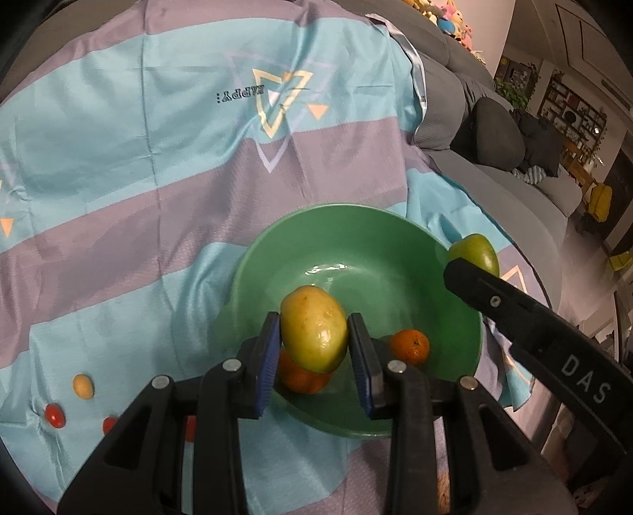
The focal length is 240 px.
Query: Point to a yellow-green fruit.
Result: <314, 332>
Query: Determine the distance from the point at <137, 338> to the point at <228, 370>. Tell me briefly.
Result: Around 20.1 centimetres, point to point.
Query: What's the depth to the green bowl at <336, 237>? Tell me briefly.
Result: Roughly 25.9 centimetres.
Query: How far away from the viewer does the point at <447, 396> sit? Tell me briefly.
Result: I'd estimate 6.4 centimetres.
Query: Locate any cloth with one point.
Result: <158, 158>
